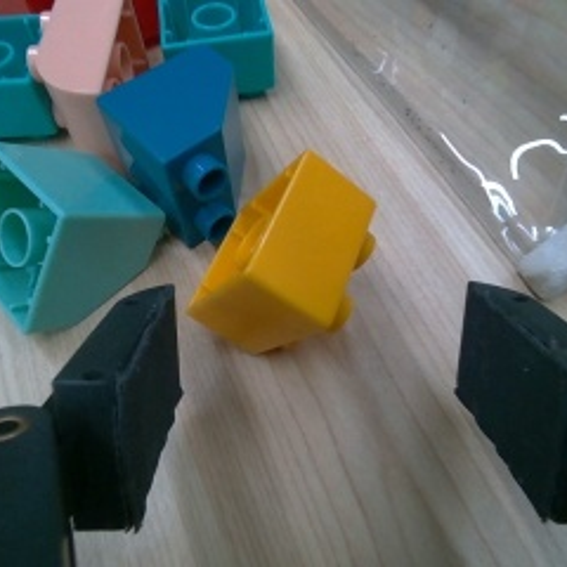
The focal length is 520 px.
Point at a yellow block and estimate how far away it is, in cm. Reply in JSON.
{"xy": [270, 301], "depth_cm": 9.2}
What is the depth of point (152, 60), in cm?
17.7
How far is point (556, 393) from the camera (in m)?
0.067
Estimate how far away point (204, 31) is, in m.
0.149
